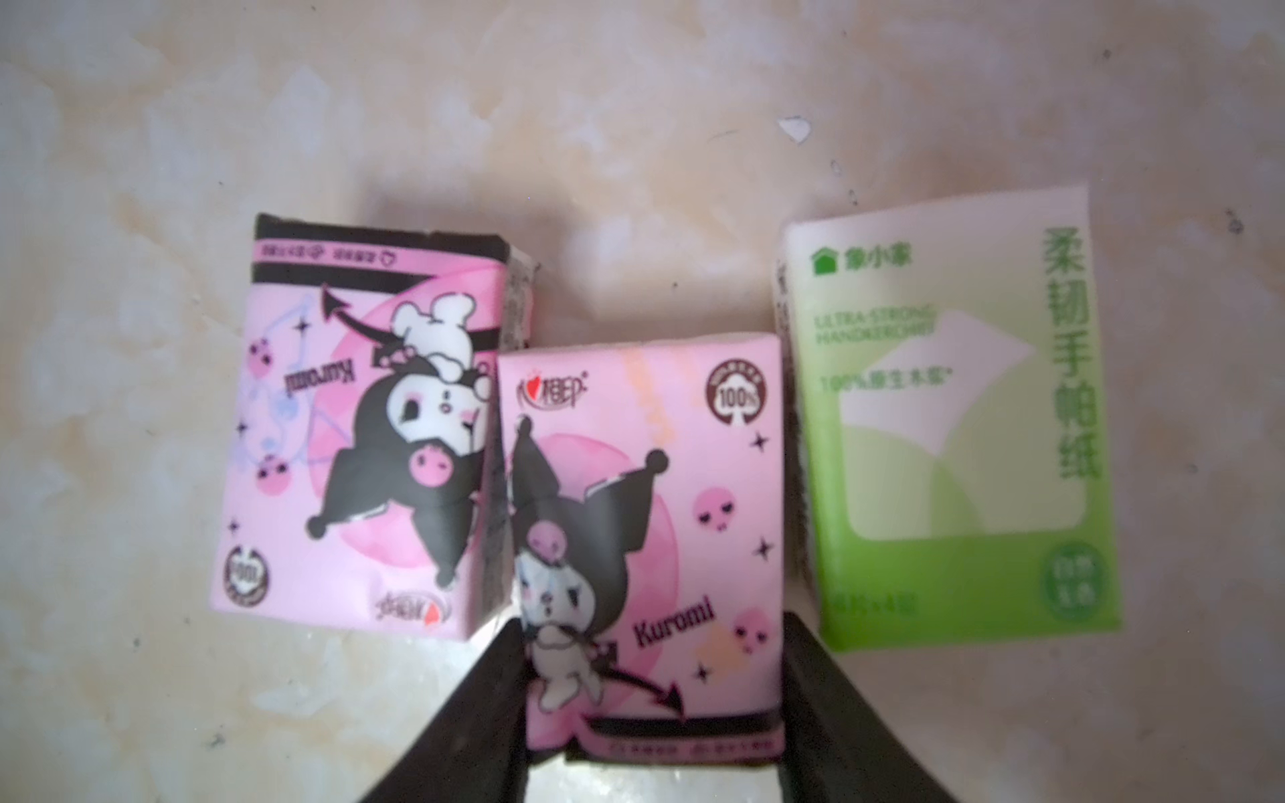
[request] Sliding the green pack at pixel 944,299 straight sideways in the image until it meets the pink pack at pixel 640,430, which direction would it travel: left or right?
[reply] left
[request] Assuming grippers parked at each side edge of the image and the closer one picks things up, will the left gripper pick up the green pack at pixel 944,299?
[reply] no
